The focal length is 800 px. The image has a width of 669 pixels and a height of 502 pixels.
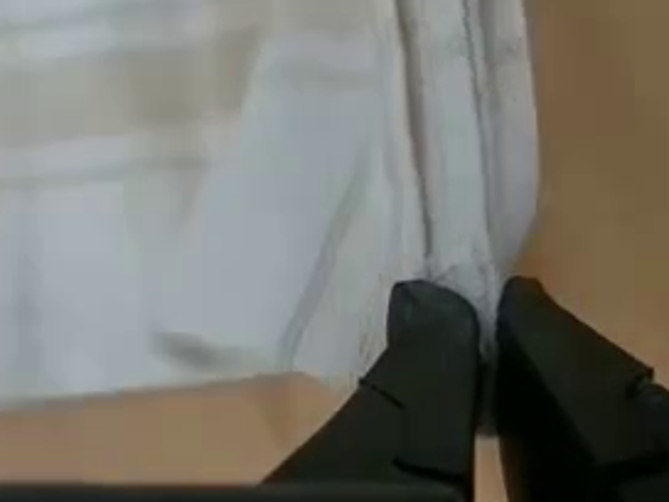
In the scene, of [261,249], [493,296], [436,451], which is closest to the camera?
[436,451]

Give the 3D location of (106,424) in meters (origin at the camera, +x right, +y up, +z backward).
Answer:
(-0.054, -0.041, -0.199)

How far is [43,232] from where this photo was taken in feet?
0.637

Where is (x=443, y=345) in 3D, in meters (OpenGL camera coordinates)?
(0.012, -0.010, -0.084)

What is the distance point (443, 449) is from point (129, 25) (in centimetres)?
15.2

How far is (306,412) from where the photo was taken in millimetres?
193

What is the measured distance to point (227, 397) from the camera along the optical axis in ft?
0.638

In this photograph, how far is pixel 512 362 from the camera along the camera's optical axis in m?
0.086

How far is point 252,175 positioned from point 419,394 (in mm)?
117

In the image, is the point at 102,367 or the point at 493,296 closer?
the point at 493,296

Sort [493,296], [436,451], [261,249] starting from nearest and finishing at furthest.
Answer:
[436,451]
[493,296]
[261,249]

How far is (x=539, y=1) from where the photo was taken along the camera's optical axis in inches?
7.27

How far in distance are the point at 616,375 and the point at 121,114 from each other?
14.4 cm

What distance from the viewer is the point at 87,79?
0.623 feet

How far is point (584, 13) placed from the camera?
0.183 m

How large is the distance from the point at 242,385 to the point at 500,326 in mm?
113

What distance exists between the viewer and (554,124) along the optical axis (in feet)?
0.608

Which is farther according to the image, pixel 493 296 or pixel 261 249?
pixel 261 249

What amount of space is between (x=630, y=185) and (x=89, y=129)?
128 mm

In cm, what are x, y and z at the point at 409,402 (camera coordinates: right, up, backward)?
(0.7, -1.3, -7.2)

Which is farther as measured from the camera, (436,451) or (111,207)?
(111,207)

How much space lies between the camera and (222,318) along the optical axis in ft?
0.618

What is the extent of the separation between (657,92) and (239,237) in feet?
0.342
